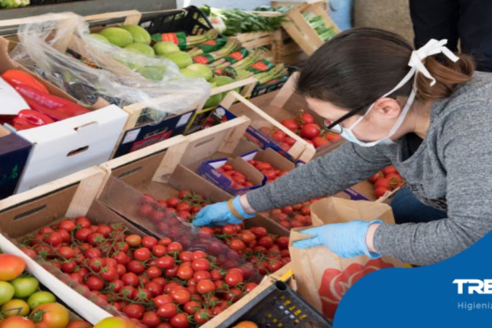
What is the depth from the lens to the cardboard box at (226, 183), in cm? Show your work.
Opposite edges: (195, 169), (265, 182)
Physical size parallel to the image plane ≈ 32.0 cm
Apparent size = √((265 - 195)² + (182 - 169)²) = 71 px
Focal length ≈ 640 px
Depth = focal length × physical size / apparent size = 640 × 32.0 / 71 = 288.5 cm
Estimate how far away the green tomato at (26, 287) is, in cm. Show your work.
Opposite edges: (10, 283), (39, 283)
Physical size parallel to the image plane ≈ 8.1 cm
Apparent size = 39 - 10 = 29 px
Depth = focal length × physical size / apparent size = 640 × 8.1 / 29 = 178.8 cm
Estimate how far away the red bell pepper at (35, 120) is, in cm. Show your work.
Opposite edges: (13, 127), (52, 119)
Physical size parallel to the image plane ≈ 15.4 cm
Apparent size = √((52 - 13)² + (127 - 119)²) = 40 px
Depth = focal length × physical size / apparent size = 640 × 15.4 / 40 = 246.4 cm
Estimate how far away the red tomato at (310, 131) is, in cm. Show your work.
Opposite edges: (300, 131), (320, 131)
Physical size parallel to the image plane ≈ 11.8 cm
Apparent size = 320 - 300 = 20 px
Depth = focal length × physical size / apparent size = 640 × 11.8 / 20 = 377.6 cm
